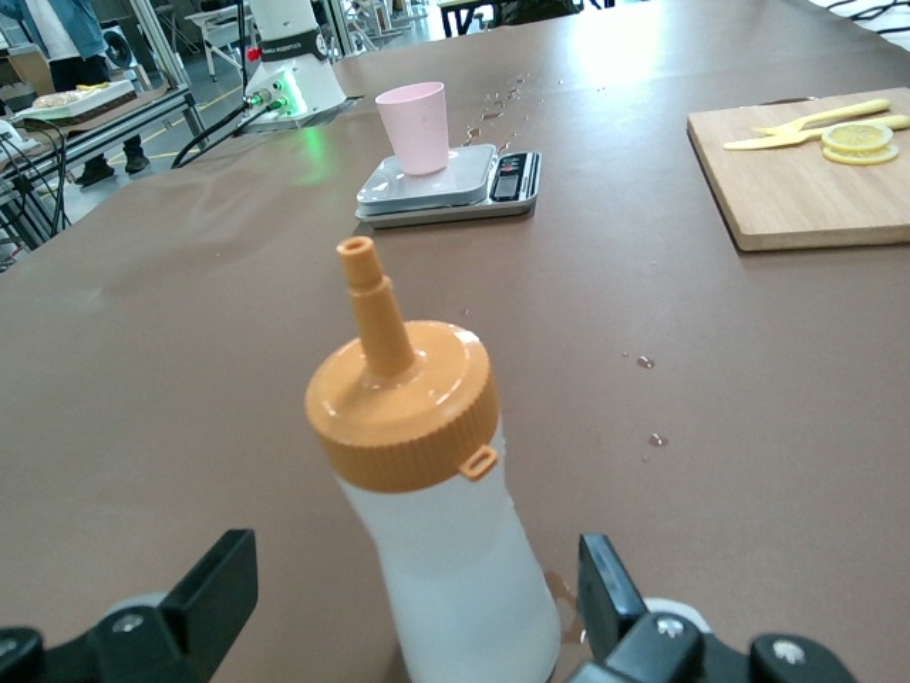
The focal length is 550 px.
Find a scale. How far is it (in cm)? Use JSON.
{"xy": [481, 184], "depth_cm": 57.6}
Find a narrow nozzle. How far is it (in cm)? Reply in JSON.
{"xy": [384, 340], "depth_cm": 14.1}
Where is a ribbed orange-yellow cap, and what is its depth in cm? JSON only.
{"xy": [403, 401], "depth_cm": 13.9}
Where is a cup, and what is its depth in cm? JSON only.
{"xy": [413, 110], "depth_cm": 56.5}
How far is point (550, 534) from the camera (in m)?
0.281
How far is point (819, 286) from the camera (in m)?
0.399
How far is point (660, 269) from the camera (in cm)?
45.5
